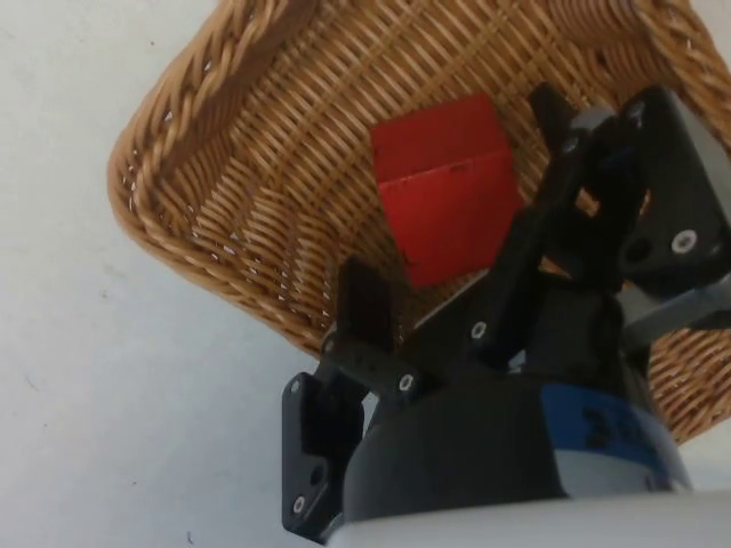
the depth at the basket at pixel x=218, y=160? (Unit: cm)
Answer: 28.3cm
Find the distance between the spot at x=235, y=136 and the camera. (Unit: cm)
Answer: 28.6cm
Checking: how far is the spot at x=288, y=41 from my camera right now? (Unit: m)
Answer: 0.262m
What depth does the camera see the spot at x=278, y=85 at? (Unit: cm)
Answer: 27.7cm
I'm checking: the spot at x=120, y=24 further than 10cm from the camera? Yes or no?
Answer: yes
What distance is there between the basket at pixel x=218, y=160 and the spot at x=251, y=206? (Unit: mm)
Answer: 23mm
